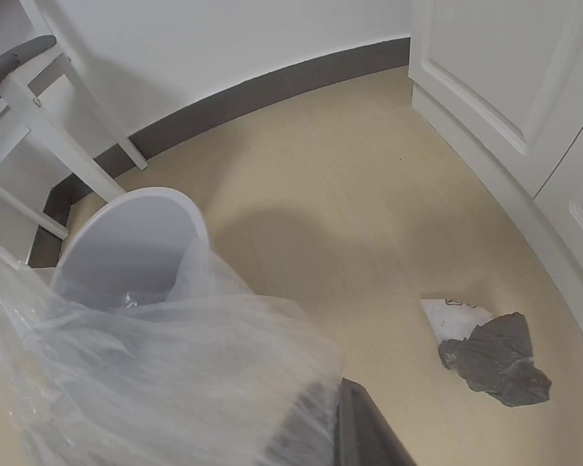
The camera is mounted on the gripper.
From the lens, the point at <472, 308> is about 30.0 cm away.
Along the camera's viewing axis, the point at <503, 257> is 36.2 cm out.
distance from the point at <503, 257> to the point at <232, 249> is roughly 49.0 cm
